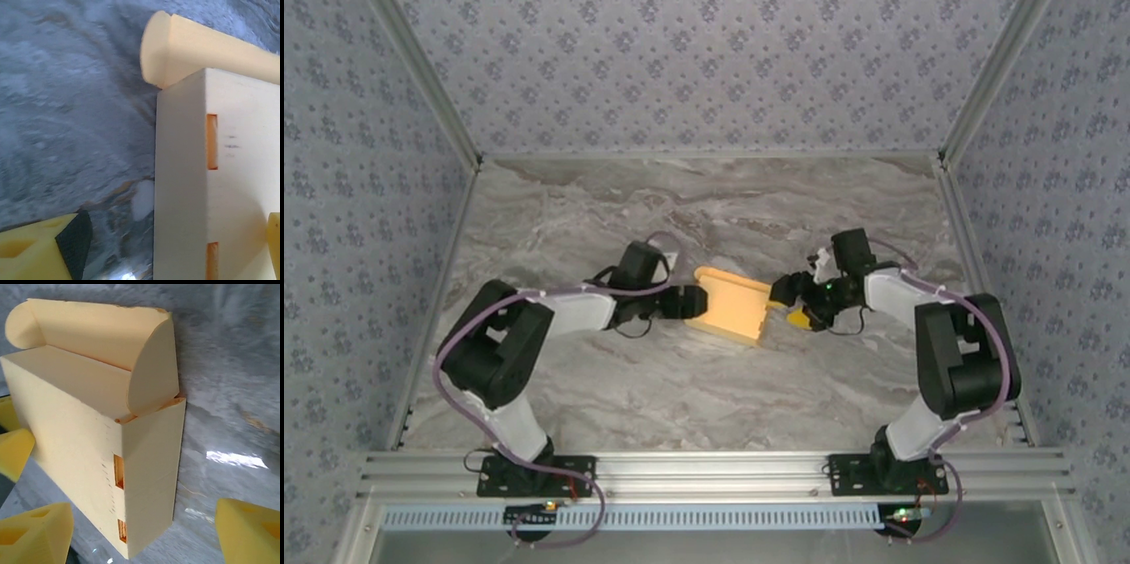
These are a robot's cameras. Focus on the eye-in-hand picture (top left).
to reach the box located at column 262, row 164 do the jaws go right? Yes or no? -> Yes
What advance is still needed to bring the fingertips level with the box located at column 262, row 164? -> 1.3cm
